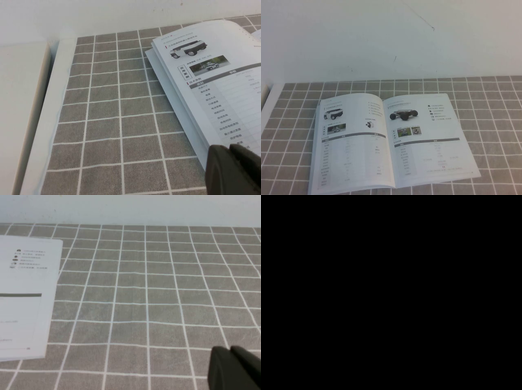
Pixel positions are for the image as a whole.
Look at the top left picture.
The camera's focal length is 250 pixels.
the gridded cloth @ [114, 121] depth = 14 in
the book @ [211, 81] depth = 14 in
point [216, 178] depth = 4 in
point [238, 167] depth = 3 in
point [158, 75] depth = 17 in
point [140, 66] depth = 18 in
